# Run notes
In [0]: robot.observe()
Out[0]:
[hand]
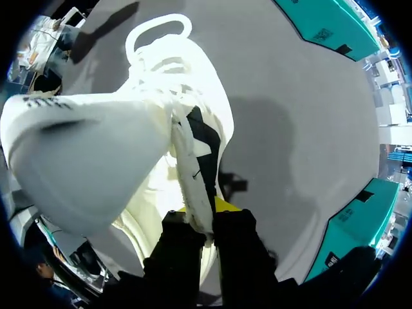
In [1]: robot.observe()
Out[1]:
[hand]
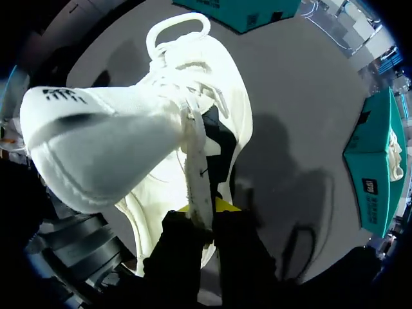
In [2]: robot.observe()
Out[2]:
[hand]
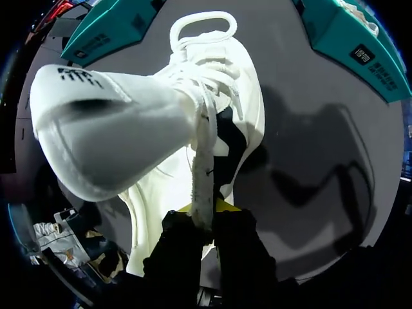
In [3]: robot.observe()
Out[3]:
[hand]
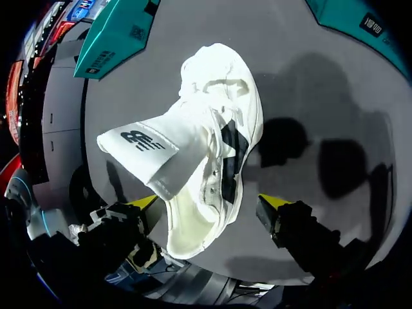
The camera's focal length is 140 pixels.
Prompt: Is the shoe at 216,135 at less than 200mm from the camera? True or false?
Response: true

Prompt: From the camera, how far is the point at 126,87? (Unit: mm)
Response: 309mm

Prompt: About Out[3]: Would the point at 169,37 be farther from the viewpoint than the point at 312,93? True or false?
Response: true

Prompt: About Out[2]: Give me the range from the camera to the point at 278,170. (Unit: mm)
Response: 191mm

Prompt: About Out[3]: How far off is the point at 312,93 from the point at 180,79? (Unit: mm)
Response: 226mm

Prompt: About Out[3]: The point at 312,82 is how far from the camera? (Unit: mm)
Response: 137mm

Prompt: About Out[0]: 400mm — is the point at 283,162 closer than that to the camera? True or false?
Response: true

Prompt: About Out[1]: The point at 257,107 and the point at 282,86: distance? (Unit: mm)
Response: 81mm

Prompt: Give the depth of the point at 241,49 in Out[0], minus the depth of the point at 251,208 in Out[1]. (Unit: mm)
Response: -65mm

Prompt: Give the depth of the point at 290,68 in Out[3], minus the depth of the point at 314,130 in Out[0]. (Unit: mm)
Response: -28mm

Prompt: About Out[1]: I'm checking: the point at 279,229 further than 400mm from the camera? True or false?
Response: false

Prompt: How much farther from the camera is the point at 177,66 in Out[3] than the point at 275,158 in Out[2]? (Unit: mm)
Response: 37mm

